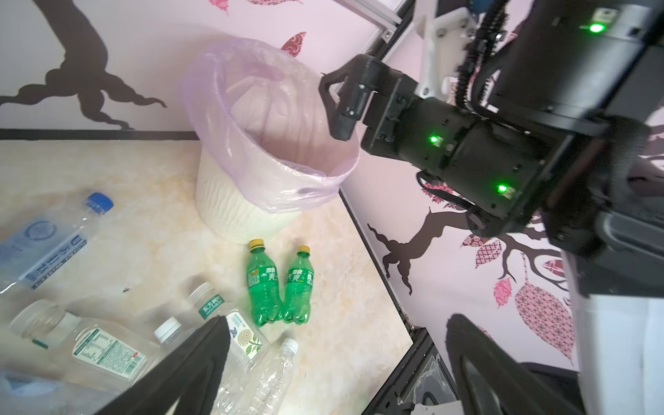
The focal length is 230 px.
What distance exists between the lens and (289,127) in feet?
1.804

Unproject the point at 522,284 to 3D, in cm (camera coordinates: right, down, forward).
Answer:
(43.3, 19.0, 53.8)

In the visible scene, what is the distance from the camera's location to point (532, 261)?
0.518m

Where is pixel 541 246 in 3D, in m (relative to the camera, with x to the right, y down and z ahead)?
(0.446, 0.099, 0.503)

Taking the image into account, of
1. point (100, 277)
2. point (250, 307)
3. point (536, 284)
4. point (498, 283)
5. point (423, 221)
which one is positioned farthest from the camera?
point (423, 221)

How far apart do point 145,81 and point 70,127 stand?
0.163 meters

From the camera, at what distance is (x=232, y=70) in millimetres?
382

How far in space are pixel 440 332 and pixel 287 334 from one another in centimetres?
47.9

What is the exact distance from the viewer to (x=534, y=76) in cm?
12.8

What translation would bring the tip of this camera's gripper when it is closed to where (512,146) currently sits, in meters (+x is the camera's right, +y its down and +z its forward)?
(0.115, -0.082, 0.056)

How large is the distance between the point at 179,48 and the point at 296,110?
0.811 ft

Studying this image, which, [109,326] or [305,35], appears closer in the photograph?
[109,326]

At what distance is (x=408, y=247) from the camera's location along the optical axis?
2.395 ft

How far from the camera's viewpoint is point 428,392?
0.622m

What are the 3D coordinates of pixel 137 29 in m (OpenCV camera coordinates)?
(-0.342, -0.269, 0.397)

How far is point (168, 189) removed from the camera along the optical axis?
1.620 ft

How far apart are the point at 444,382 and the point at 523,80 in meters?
0.808

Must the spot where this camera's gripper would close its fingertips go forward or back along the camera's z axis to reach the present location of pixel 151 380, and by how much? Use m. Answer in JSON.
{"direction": "back", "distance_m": 0.033}

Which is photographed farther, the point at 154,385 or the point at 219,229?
the point at 219,229

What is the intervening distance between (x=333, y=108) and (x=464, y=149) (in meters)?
0.120

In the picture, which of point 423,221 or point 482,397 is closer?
point 482,397

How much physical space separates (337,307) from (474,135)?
1.753 ft

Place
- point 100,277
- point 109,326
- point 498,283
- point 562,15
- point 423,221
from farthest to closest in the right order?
point 423,221
point 498,283
point 100,277
point 109,326
point 562,15

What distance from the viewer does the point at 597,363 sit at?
17.4 cm

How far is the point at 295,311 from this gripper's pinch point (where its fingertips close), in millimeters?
427

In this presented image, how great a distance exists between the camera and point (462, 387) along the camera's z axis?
0.084 m

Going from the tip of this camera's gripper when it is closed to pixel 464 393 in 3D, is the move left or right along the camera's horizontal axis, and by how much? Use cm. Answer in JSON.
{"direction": "right", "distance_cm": 4.7}
